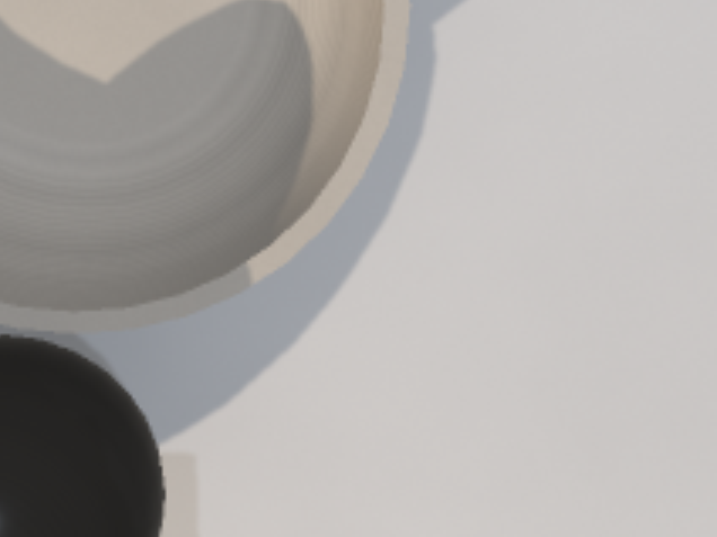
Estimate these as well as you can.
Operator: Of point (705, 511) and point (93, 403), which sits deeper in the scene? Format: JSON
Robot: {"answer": "point (705, 511)"}
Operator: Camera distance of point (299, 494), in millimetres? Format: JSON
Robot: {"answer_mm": 234}
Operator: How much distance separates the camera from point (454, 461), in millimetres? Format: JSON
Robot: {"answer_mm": 232}
